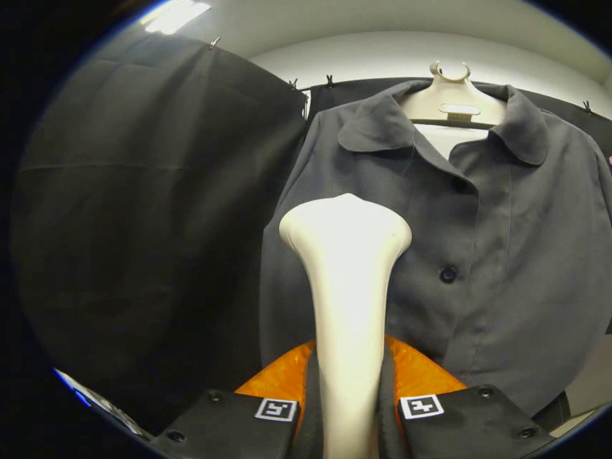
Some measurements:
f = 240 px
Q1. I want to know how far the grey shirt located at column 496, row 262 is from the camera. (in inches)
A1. 6.5 inches

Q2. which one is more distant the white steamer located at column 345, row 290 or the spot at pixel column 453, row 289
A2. the spot at pixel column 453, row 289

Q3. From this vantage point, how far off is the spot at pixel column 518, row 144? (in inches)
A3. 5.8 inches

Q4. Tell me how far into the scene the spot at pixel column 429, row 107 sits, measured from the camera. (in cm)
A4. 24.0 centimetres

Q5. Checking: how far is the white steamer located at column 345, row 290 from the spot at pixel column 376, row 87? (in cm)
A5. 129.2 centimetres

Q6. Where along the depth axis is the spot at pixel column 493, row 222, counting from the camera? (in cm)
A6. 17.0 centimetres

